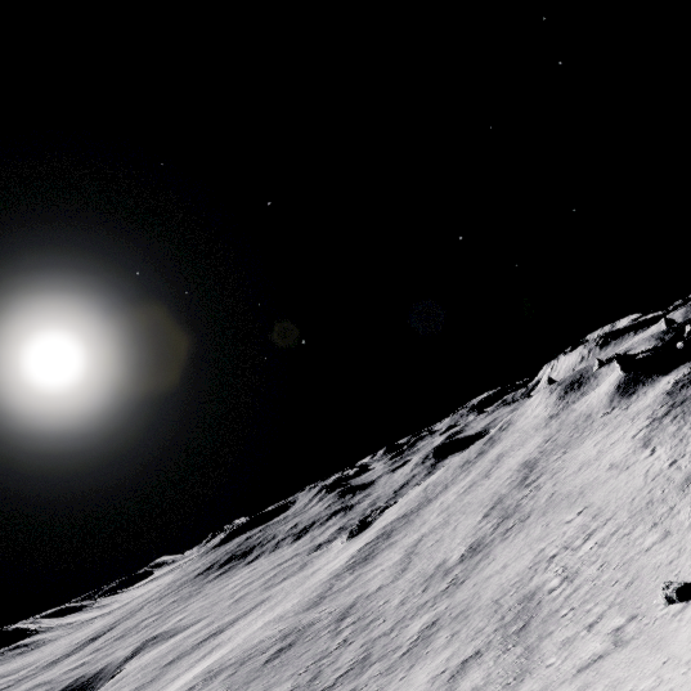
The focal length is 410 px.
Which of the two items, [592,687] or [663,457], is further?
[663,457]

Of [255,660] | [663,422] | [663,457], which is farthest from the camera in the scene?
[255,660]

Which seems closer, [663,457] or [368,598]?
[663,457]

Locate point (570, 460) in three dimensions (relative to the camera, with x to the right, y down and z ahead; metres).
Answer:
(26.18, 13.26, 48.37)

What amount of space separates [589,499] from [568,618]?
51.1 ft

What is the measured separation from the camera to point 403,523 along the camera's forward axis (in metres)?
81.3

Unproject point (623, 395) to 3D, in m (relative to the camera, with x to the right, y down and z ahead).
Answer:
(39.51, 7.09, 58.72)

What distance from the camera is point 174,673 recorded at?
7205 centimetres

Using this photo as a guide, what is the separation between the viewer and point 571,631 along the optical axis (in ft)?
66.0

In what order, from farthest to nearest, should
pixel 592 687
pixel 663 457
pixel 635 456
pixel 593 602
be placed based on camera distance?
pixel 635 456, pixel 663 457, pixel 593 602, pixel 592 687

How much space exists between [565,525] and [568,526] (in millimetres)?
506

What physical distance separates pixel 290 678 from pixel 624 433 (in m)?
40.4

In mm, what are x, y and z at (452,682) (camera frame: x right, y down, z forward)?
(5785, 18150, 23041)

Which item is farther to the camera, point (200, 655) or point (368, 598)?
point (200, 655)

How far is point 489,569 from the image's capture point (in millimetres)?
34592

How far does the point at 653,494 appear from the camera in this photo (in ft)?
91.2

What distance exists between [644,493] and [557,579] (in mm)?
8963

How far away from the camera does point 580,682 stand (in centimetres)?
1588

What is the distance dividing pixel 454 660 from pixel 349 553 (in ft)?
198

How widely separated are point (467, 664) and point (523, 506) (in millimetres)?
22934

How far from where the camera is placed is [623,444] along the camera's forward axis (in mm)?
41451

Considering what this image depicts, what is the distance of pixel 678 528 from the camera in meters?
22.0

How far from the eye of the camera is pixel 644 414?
1827 inches
